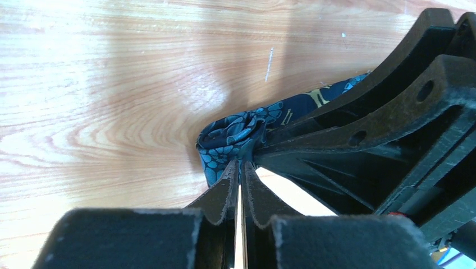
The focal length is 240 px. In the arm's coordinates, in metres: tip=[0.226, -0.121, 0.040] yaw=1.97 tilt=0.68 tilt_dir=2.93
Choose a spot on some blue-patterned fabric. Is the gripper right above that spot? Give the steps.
Blue-patterned fabric: pixel (233, 135)
Where the gripper would land: (220, 145)
Offset right in the image ≈ 0.001 m
Offset up in the image ≈ 0.016 m
Image right, in the arm's axes = (cos(yaw), sin(yaw)) = (cos(1.97), sin(1.97)) = (-0.389, 0.921)
Image up, in the arm's axes = (-sin(yaw), cos(yaw)) = (-0.921, -0.389)
Move = offset right · image right + offset up · image up = 0.001 · (-0.389, 0.921) + 0.016 · (-0.921, -0.389) = (-0.015, -0.005) m
New position = tip + move = (0.226, -0.121) + (-0.015, -0.005) = (0.211, -0.126) m
Distance to move = √((-0.015)² + (-0.005)²) = 0.016 m
Lined up (within 0.02 m)? 0.016 < 0.02, so yes
